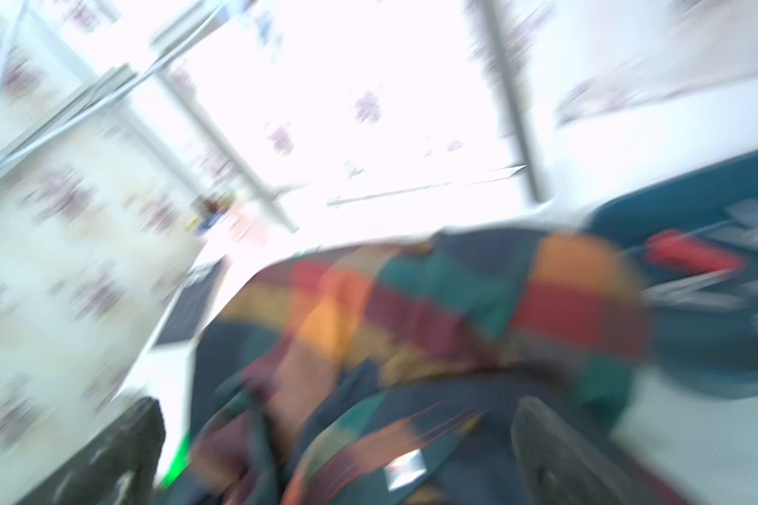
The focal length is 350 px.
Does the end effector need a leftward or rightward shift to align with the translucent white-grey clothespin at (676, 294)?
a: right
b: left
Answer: a: right
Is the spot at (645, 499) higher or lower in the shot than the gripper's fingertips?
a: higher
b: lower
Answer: b: lower
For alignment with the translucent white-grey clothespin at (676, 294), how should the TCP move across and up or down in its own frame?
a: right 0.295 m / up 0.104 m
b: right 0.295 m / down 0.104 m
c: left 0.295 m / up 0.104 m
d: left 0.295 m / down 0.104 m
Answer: b: right 0.295 m / down 0.104 m
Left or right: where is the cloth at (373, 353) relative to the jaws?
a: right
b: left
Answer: a: right
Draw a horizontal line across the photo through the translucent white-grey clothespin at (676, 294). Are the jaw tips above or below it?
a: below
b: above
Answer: a: below
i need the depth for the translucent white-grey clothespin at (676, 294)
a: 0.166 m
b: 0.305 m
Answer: b: 0.305 m
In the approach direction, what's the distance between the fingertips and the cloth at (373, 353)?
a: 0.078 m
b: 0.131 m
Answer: b: 0.131 m
